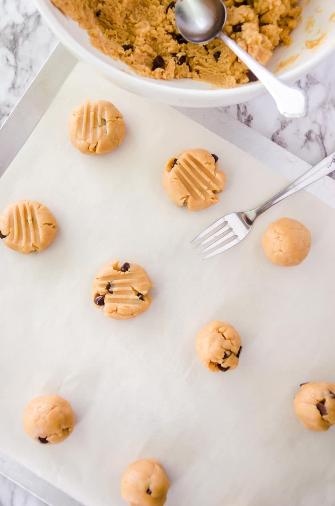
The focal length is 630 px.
Which one's further back, the spoon handle located at (272, 83) or the cookie dough ball located at (194, 179)?
the cookie dough ball
Range to the fork tine located at (210, 228)? Answer in inches.
19.7 inches
Depth to the surface at (322, 390), please. Answer in inches.
18.9 inches
How long would a straight line from the cookie dough ball located at (194, 179) to the fork tine located at (210, 228) be? Answer in inches.
1.6 inches
